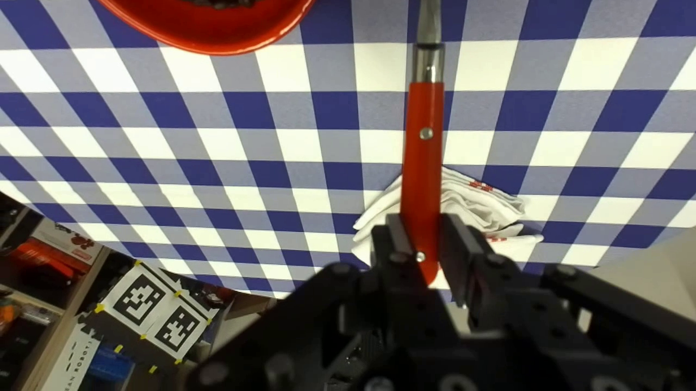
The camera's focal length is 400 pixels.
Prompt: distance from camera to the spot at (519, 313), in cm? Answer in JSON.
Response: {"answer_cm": 10}

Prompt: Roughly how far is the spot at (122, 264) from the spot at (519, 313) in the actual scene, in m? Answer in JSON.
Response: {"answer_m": 2.30}

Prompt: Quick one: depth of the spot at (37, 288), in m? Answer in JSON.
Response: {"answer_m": 1.85}

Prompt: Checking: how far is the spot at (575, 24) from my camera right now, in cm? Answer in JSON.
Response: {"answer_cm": 28}

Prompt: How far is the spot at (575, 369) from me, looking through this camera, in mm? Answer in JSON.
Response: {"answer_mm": 76}

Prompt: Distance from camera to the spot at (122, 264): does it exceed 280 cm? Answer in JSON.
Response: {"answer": false}

